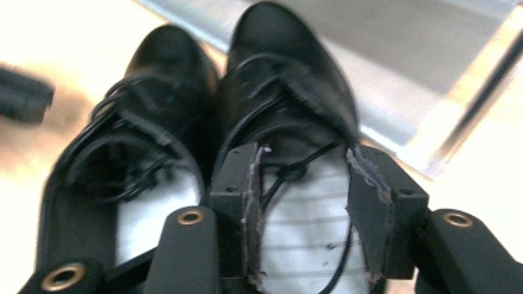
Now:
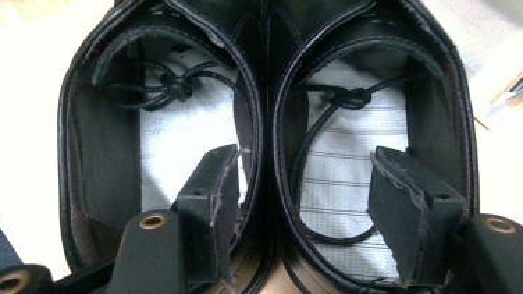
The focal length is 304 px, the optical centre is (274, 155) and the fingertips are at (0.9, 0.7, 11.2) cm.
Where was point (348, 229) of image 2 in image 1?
[308, 292]
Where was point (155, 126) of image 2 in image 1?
[131, 216]
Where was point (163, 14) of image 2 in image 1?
[123, 125]
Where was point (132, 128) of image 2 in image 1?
[110, 221]
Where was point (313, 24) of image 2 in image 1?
[240, 116]
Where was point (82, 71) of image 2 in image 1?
[63, 174]
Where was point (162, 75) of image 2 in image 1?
[133, 170]
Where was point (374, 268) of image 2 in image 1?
out of view
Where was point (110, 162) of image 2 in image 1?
[84, 250]
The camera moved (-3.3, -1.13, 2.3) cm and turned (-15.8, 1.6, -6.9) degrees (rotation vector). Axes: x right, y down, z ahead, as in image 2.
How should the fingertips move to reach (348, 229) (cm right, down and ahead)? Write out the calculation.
Same point in image 1: (308, 292)
Lens distortion: small
Corrected for the turn = (308, 292) rotated by (15.8, -1.6, 6.9) degrees = (287, 202)
Parallax in x = 287 - 348 = -61 px
Pixels from centre = 287 - 274 = 13 px
Depth = (focal length * move right - pixels from centre * move ahead) / parallax = (304 * (-3.3) - 13 * 2.3) / (-61) = (-1003.2 - 29.9) / (-61) = -1033.1 / (-61) = 16.9 cm
Right of the camera = (x - centre x) * depth / focal length = (348 - 274) * 16.9 / 304 = 4.1 cm
Down from the camera = (y - centre y) * depth / focal length = (229 - 155) * 16.9 / 304 = 4.1 cm
From the fingertips = (right, down, depth) - fingertips = (4.1, 4.1, 16.9) - (0.9, 0.7, 11.2) = (3.2, 3.4, 5.7) cm
Between the fingers? no
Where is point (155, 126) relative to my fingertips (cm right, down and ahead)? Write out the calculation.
Same point in image 1: (131, 216)
Lens distortion: small
Corrected for the turn = (131, 216) rotated by (15.8, -1.6, 6.9) degrees = (121, 114)
Parallax in x = 121 - 155 = -34 px
Pixels from centre = 121 - 274 = -153 px
Depth = (focal length * move right - pixels from centre * move ahead) / parallax = (304 * (-3.3) - (-153) * 2.3) / (-34) = (-1003.2 - (-351.9)) / (-34) = -651.3 / (-34) = 19.2 cm
Right of the camera = (x - centre x) * depth / focal length = (155 - 274) * 19.2 / 304 = -7.5 cm
Down from the camera = (y - centre y) * depth / focal length = (126 - 155) * 19.2 / 304 = -1.8 cm
From the fingertips = (right, down, depth) - fingertips = (-7.5, -1.8, 19.2) - (0.9, 0.7, 11.2) = (-8.4, -2.5, 8.0) cm
Between the fingers? no
